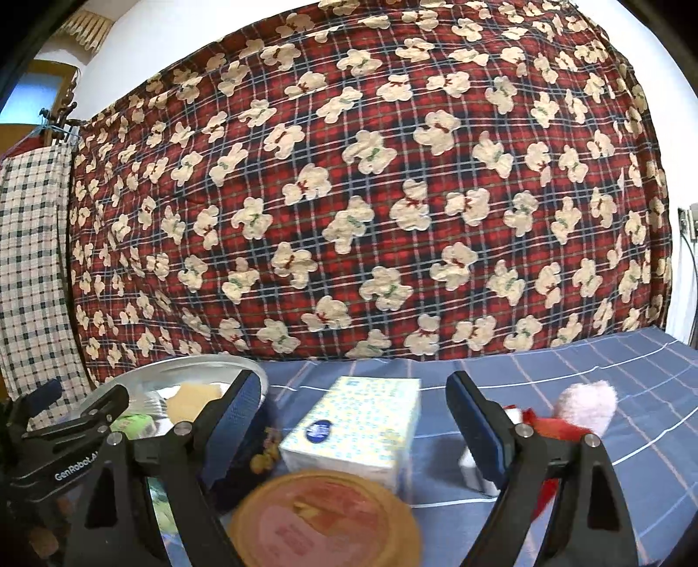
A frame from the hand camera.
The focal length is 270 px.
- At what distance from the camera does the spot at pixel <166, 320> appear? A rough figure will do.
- 52 cm
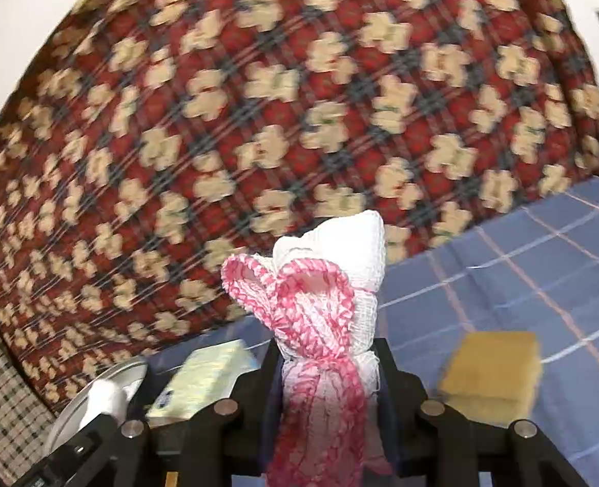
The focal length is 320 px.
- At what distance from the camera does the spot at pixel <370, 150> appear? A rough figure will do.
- 44 cm
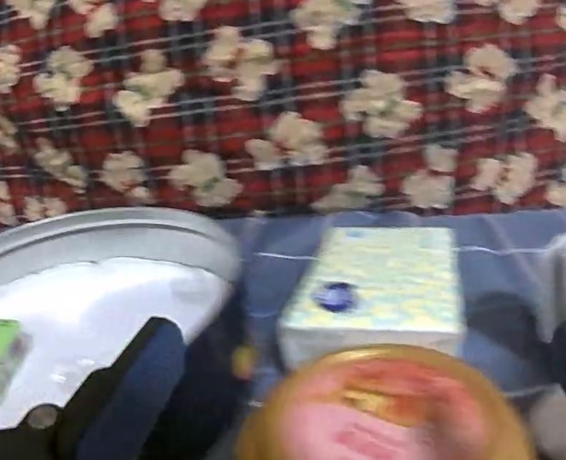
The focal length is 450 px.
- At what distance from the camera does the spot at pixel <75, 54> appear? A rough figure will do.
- 43 cm
